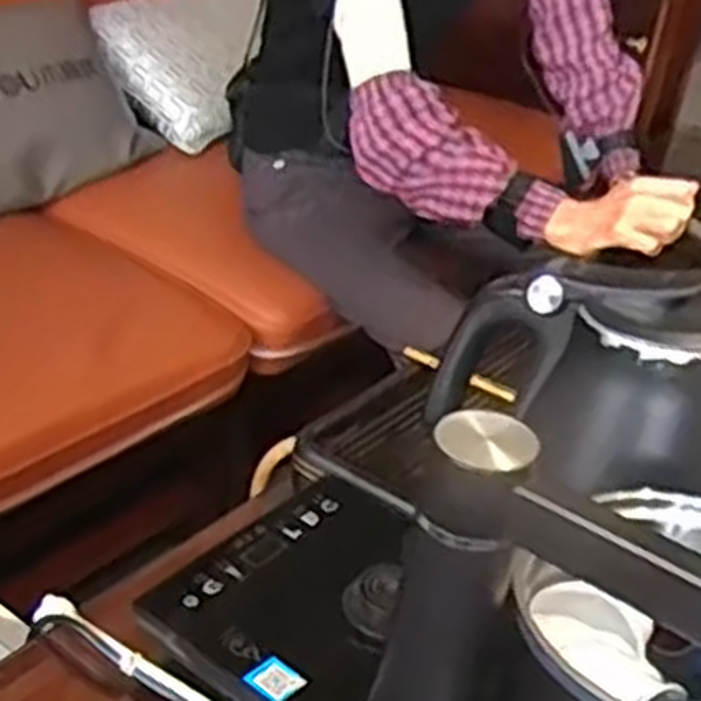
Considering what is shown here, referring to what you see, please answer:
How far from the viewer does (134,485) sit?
4.438ft

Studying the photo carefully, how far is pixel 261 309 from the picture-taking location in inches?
56.24

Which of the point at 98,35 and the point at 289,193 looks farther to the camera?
the point at 98,35

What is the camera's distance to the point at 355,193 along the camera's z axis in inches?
53.69

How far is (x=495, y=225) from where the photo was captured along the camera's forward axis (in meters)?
1.22

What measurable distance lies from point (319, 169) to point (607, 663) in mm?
959

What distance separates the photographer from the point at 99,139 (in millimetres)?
1522

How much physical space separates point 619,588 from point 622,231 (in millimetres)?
750

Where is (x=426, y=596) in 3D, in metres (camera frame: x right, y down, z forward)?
(0.038, 0.121, 0.525)

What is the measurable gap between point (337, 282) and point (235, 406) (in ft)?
0.66

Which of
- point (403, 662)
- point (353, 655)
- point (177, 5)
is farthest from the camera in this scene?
point (177, 5)

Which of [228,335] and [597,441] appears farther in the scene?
[228,335]

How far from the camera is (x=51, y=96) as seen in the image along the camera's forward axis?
1489mm

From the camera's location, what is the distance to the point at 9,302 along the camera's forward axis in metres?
1.23

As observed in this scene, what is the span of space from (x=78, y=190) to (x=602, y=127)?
27.55 inches

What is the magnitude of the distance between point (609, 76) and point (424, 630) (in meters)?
1.08

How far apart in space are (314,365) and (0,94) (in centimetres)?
55.9

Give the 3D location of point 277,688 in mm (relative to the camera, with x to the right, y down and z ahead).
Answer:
(-41, 199, 609)

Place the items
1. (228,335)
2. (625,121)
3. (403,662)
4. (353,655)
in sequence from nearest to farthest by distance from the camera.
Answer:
(403,662), (353,655), (228,335), (625,121)

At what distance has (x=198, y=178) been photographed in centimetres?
156.0

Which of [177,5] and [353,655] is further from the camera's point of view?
[177,5]

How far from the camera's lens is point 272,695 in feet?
1.98

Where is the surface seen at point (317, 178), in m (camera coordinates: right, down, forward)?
(-0.046, -0.212, 1.406)
